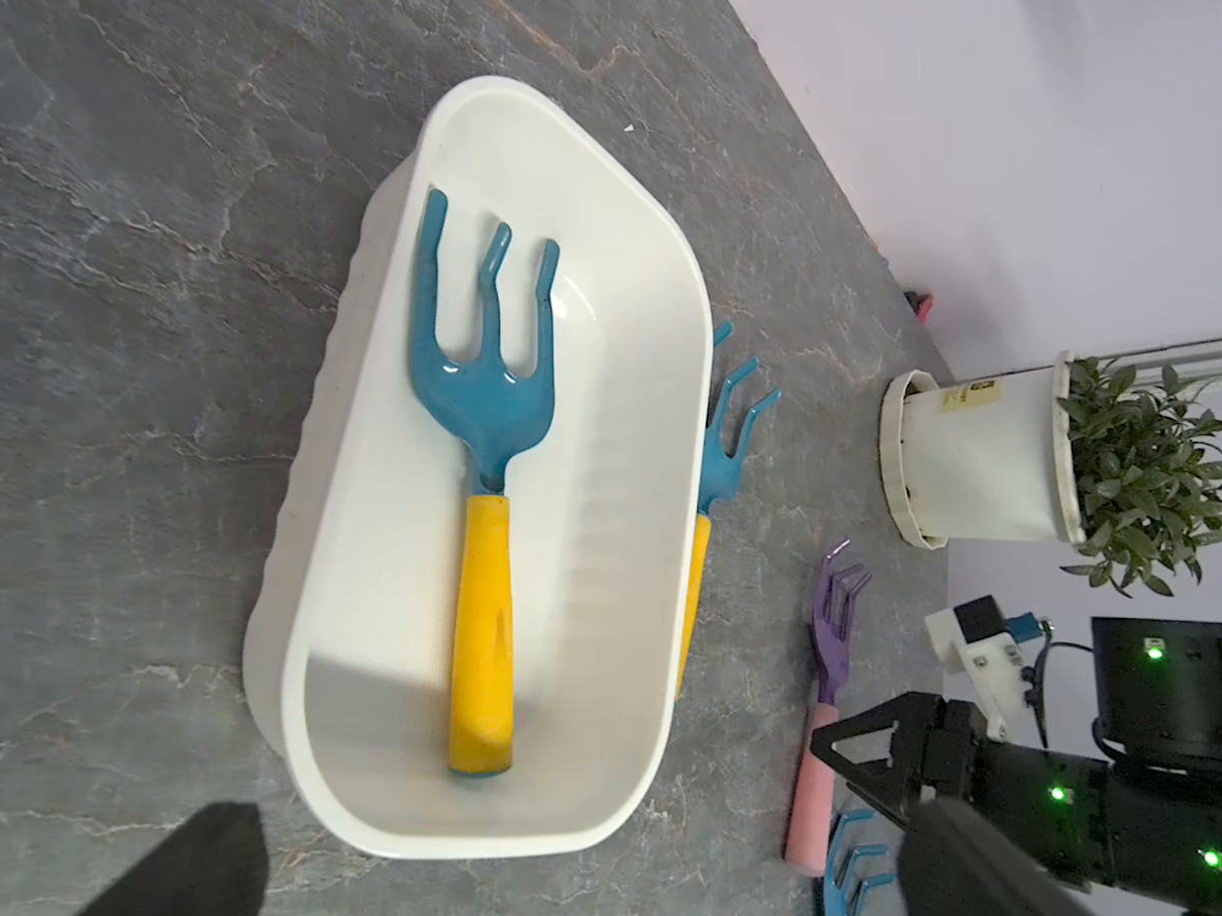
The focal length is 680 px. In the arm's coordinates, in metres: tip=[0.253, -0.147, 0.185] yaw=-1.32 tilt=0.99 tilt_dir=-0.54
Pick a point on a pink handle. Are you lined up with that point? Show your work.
Pink handle: pixel (813, 794)
Going straight down, the gripper lands at: (168, 692)
Offset right in the picture ~ 0.383 m
Offset up in the picture ~ -0.104 m
Picture right, in the arm's axes = (cos(yaw), sin(yaw)) = (cos(-1.32), sin(-1.32)) = (0.248, -0.969)
Picture up, in the arm's axes = (-sin(yaw), cos(yaw)) = (0.969, 0.248)
Move = offset right * picture right + offset up * picture up = 0.383 * (0.248, -0.969) + (-0.104) * (0.969, 0.248) = (-0.006, -0.397) m
Target = tip + move = (0.253, -0.147) + (-0.006, -0.397) = (0.247, -0.544) m
Length of the move = sqrt((-0.006)**2 + (-0.397)**2) = 0.397 m
Lined up (within 0.02 m)? 0.397 >= 0.02, so no
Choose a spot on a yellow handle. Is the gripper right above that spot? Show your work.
Yellow handle: pixel (484, 634)
Going straight down, the gripper lands at: (168, 692)
Offset right in the picture ~ 0.103 m
Offset up in the picture ~ 0.011 m
Picture right, in the arm's axes = (cos(yaw), sin(yaw)) = (cos(-1.32), sin(-1.32)) = (0.248, -0.969)
Picture up, in the arm's axes = (-sin(yaw), cos(yaw)) = (0.969, 0.248)
Move = offset right * picture right + offset up * picture up = 0.103 * (0.248, -0.969) + 0.011 * (0.969, 0.248) = (0.036, -0.097) m
Target = tip + move = (0.253, -0.147) + (0.036, -0.097) = (0.289, -0.244) m
Length of the move = sqrt(0.036**2 + (-0.097)**2) = 0.103 m
Lined up (within 0.02 m)? 0.103 >= 0.02, so no
